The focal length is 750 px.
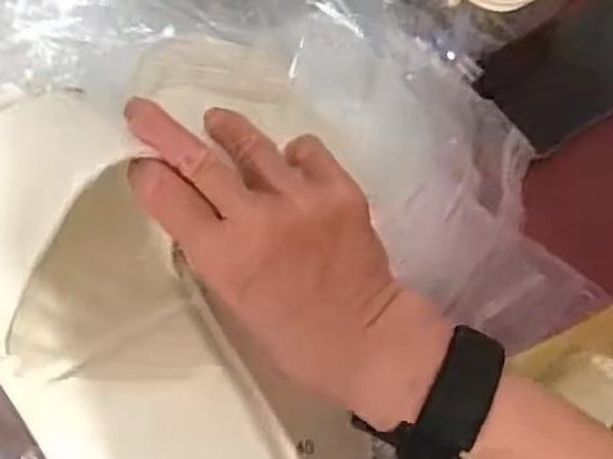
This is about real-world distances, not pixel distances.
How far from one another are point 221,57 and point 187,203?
0.18 metres

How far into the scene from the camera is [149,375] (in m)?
0.32

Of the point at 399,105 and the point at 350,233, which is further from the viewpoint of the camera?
the point at 399,105

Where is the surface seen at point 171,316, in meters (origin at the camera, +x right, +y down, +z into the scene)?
(-0.062, 0.040, 0.339)

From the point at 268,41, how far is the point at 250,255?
0.22 metres

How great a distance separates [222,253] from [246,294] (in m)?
0.02

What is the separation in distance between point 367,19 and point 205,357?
0.26 m

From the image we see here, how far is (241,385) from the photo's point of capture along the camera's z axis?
1.049ft

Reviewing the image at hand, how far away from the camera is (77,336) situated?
0.33 m

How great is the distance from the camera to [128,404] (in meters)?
0.31

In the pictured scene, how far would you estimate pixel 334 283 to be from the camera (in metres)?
0.29

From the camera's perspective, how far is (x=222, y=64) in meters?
0.45

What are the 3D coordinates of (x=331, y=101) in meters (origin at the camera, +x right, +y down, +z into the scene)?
(0.014, -0.074, 0.446)

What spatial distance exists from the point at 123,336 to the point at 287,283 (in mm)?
86

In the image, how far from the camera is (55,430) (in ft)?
1.00

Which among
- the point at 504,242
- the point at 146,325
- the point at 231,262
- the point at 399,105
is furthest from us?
the point at 399,105

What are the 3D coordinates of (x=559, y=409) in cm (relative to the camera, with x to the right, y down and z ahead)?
(10.6, 7.6, 31.2)

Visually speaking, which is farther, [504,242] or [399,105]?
[399,105]

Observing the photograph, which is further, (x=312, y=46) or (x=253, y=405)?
(x=312, y=46)

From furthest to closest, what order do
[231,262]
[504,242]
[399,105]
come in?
[399,105]
[504,242]
[231,262]

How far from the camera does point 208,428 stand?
1.010ft

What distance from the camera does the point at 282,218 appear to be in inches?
11.50

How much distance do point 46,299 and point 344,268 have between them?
5.50 inches
